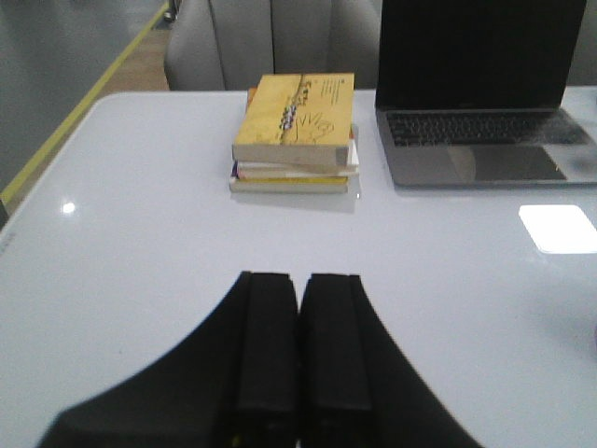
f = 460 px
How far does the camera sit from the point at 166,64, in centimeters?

95 cm.

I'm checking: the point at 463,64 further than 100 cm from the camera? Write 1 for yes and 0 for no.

0

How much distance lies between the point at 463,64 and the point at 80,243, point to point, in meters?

0.60 m.

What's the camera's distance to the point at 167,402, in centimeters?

7 cm.

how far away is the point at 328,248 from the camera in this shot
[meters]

0.51 m.

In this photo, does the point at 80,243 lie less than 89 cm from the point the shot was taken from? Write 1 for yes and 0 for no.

1

